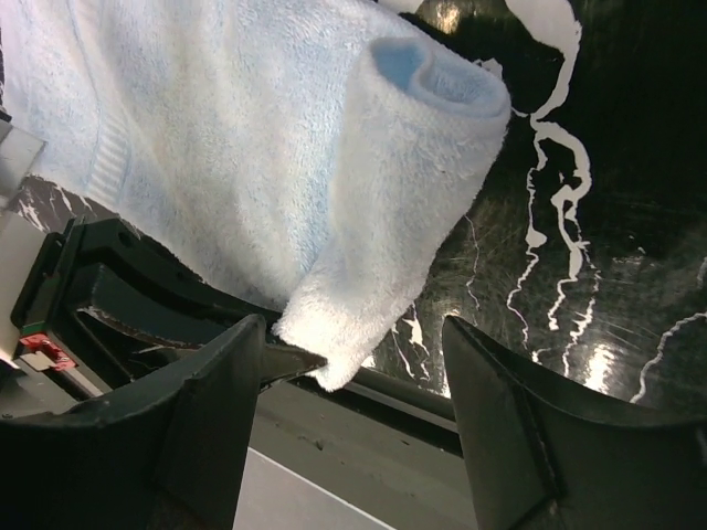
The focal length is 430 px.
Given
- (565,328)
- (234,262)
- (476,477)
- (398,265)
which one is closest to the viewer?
(476,477)

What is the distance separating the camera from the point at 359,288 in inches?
6.36

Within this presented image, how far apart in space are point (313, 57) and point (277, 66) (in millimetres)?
16

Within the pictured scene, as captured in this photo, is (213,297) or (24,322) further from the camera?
(213,297)

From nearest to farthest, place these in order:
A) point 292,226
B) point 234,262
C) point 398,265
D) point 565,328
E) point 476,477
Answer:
point 476,477 < point 398,265 < point 565,328 < point 292,226 < point 234,262

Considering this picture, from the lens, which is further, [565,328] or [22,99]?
[22,99]

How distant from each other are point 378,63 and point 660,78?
0.076 meters

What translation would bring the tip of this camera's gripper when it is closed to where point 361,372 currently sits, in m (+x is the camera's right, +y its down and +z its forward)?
(0.004, 0.043, 0.113)

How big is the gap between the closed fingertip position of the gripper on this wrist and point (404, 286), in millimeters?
23

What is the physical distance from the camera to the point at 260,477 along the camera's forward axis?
436 mm

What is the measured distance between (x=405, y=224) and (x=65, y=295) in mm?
122

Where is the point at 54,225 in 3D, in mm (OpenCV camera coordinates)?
(-283, -41, 399)

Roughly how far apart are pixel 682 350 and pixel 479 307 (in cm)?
7.2

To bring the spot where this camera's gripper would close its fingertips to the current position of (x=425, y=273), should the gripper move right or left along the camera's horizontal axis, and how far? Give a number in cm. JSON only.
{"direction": "right", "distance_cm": 2.6}

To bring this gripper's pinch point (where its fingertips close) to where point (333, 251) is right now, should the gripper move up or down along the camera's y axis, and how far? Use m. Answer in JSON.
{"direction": "up", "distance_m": 0.027}

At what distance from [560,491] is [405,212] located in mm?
85

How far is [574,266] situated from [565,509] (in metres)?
0.106

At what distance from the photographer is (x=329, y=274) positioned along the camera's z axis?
0.173 metres

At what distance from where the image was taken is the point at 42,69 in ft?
0.737

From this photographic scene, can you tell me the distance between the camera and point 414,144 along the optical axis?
0.373ft

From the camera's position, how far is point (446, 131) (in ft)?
0.361

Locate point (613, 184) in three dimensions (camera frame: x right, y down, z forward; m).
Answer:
(0.080, -0.026, 0.134)

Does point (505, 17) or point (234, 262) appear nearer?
point (505, 17)

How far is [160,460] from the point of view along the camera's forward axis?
0.069 meters

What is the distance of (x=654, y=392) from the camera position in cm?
16.2

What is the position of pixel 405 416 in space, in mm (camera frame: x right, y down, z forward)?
(29, 89, 262)

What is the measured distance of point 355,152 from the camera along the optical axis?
0.424ft
